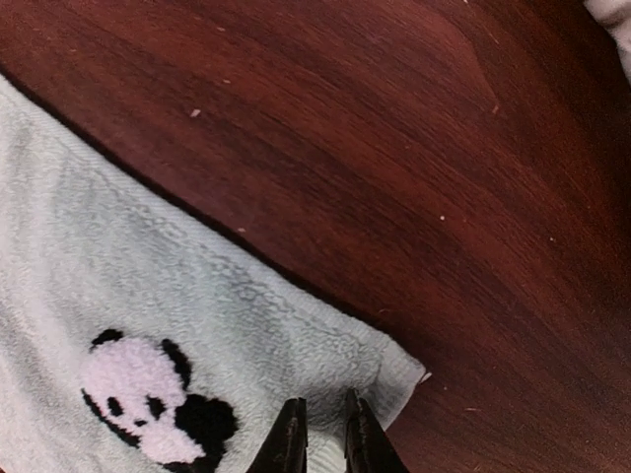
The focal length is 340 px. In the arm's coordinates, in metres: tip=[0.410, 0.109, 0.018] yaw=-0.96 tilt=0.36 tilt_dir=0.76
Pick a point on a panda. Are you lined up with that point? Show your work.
Panda: at (136, 378)
Spot straight below the gripper: (325, 411)
Gap right in the image ≈ -0.064 m
Gap up in the image ≈ 0.006 m
Image right, in the arm's axes = (cos(yaw), sin(yaw)) = (cos(-0.96), sin(-0.96)) = (0.574, -0.819)
Image up, in the arm's axes = (-sin(yaw), cos(yaw)) = (0.819, 0.574)
Move = gap right × image right + gap up × image up = -0.064 × (0.574, -0.819) + 0.006 × (0.819, 0.574) = (-0.032, 0.056) m
Target = tip + move = (0.410, 0.109) + (-0.032, 0.056) = (0.378, 0.165) m
Length of the move = √((-0.032)² + 0.056²) = 0.064 m
Lined up (within 0.02 m)? 0.064 ≥ 0.02, so no
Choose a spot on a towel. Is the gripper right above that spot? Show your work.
Towel: at (156, 349)
Spot straight below the gripper: (325, 411)
Gap right in the image ≈ -0.054 m
Gap up in the image ≈ 0.018 m
Image right, in the arm's axes = (cos(yaw), sin(yaw)) = (cos(-0.96), sin(-0.96)) = (0.574, -0.819)
Image up, in the arm's axes = (-sin(yaw), cos(yaw)) = (0.819, 0.574)
Move = gap right × image right + gap up × image up = -0.054 × (0.574, -0.819) + 0.018 × (0.819, 0.574) = (-0.016, 0.055) m
Target = tip + move = (0.410, 0.109) + (-0.016, 0.055) = (0.394, 0.164) m
Length of the move = √((-0.016)² + 0.055²) = 0.057 m
Lined up (within 0.02 m)? 0.057 ≥ 0.02, so no
